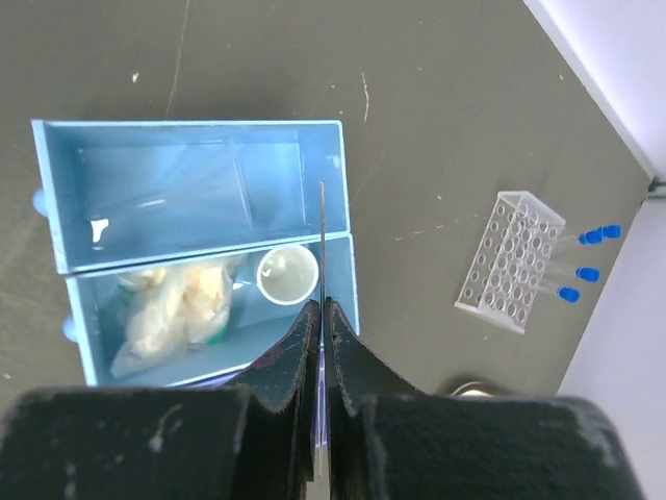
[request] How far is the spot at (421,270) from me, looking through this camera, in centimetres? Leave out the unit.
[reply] 40
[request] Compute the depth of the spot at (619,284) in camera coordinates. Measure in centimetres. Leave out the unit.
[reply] 57
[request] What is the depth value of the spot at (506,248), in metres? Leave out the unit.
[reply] 0.45
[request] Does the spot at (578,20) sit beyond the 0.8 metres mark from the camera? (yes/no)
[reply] no
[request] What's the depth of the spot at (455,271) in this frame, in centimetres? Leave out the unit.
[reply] 42
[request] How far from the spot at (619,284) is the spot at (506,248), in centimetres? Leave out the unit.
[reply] 25
